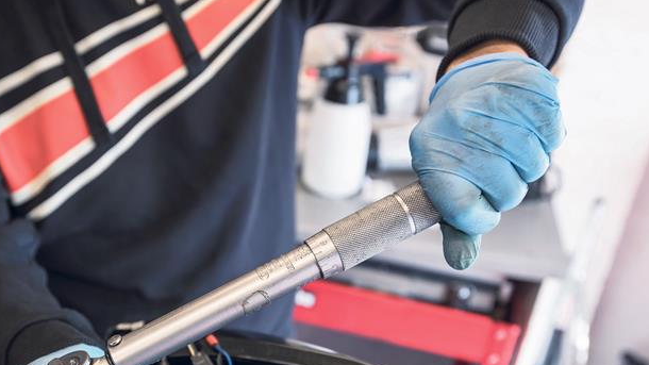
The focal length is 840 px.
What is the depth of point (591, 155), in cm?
156.9
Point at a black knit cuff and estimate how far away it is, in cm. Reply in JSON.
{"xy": [43, 344], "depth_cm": 75.3}
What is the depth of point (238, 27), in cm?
99.8
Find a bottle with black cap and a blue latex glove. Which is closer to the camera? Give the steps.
Bottle with black cap: at (342, 127), depth ≈ 128.5 cm
Blue latex glove: at (484, 145), depth ≈ 68.2 cm
Depths: 68.2 < 128.5
Closer to the camera: blue latex glove
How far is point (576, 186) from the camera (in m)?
1.61
